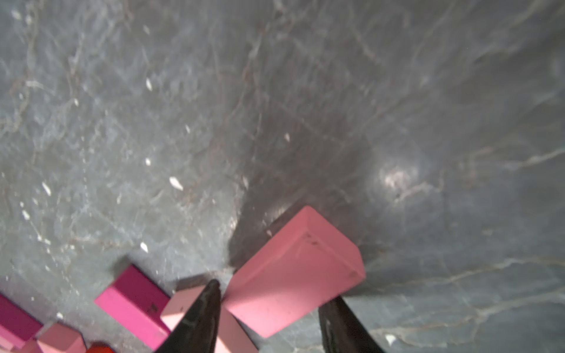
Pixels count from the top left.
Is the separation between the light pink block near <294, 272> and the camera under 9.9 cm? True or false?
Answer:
true
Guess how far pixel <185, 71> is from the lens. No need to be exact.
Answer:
7 cm
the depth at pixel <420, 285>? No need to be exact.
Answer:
8 cm
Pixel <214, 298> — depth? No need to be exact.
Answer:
8 cm
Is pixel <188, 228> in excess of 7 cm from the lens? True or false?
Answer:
true
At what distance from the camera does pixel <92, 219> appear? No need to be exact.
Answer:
11 cm
